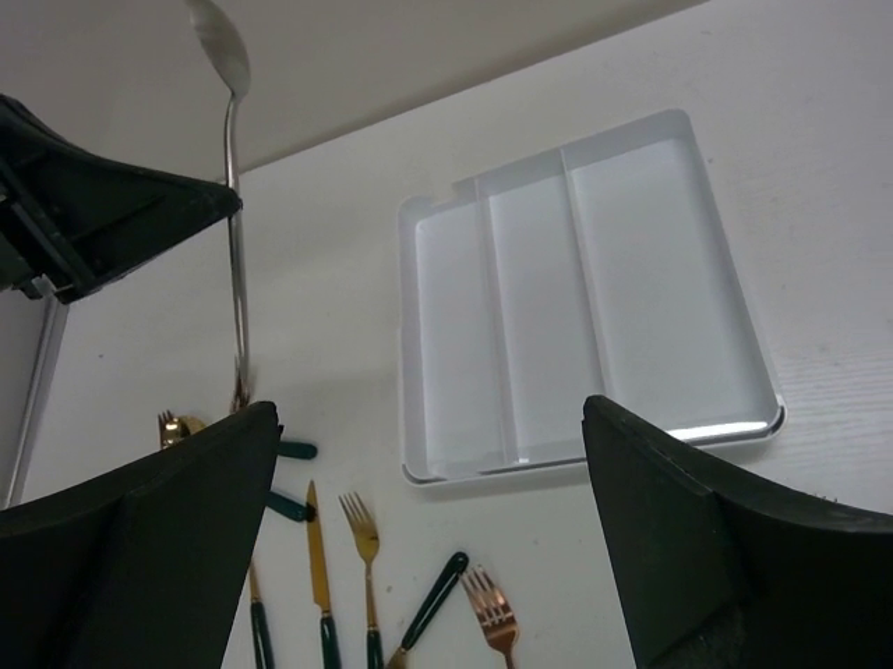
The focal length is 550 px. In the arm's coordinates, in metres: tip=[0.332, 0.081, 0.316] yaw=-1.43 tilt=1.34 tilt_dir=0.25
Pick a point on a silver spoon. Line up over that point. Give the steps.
Silver spoon: pixel (218, 35)
Going straight down, the gripper lands at: (619, 521)
Gap right in the picture ~ -0.111 m
Gap up in the picture ~ 0.204 m
Picture right, in the arm's axes = (cos(yaw), sin(yaw)) = (cos(-1.43), sin(-1.43)) = (0.140, -0.990)
Picture up, in the arm's axes = (-sin(yaw), cos(yaw)) = (0.990, 0.140)
Move = gap right * picture right + gap up * picture up = -0.111 * (0.140, -0.990) + 0.204 * (0.990, 0.140) = (0.186, 0.138) m
Target = tip + move = (0.332, 0.081) + (0.186, 0.138) = (0.518, 0.219) m
Length of the move = sqrt(0.186**2 + 0.138**2) = 0.232 m
Already lined up (within 0.02 m)? 0.232 >= 0.02, so no
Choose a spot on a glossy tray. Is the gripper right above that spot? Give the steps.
Glossy tray: pixel (575, 278)
Going straight down, the gripper lands at: (619, 521)
Gap right in the picture ~ -0.007 m
Gap up in the picture ~ 0.193 m
Picture right, in the arm's axes = (cos(yaw), sin(yaw)) = (cos(-1.43), sin(-1.43)) = (0.140, -0.990)
Picture up, in the arm's axes = (-sin(yaw), cos(yaw)) = (0.990, 0.140)
Move = gap right * picture right + gap up * picture up = -0.007 * (0.140, -0.990) + 0.193 * (0.990, 0.140) = (0.190, 0.034) m
Target = tip + move = (0.332, 0.081) + (0.190, 0.034) = (0.522, 0.115) m
Length of the move = sqrt(0.190**2 + 0.034**2) = 0.193 m
Lined up (within 0.02 m)? 0.193 >= 0.02, so no
